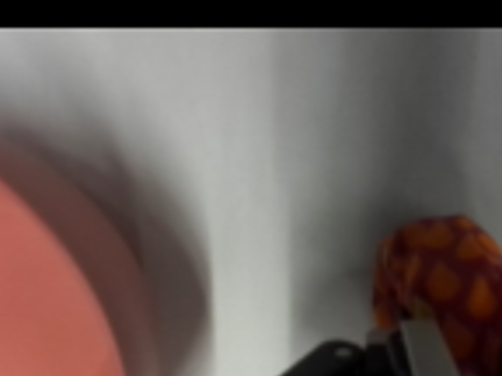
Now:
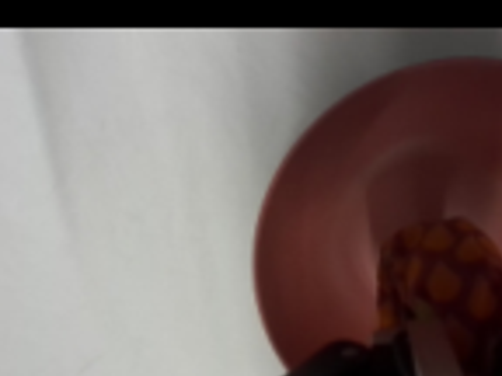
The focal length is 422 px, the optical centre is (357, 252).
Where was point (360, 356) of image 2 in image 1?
on the gripper
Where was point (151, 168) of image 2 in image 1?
out of view
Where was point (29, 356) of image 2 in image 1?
out of view
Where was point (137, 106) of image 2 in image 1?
out of view
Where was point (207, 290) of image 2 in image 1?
out of view
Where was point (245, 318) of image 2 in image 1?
out of view
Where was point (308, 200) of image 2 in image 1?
out of view
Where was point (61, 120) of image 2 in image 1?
out of view
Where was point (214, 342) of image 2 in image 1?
out of view
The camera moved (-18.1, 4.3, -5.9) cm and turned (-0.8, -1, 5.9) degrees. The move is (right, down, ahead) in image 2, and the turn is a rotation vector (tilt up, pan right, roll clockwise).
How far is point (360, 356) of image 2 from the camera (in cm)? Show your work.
Match in image 1: it moves with the camera, so can't triangulate
Estimated depth ≈ 10.7 cm
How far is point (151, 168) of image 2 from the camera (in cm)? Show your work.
Match in image 1: out of view, so can't triangulate
Estimated depth ≈ 22.8 cm
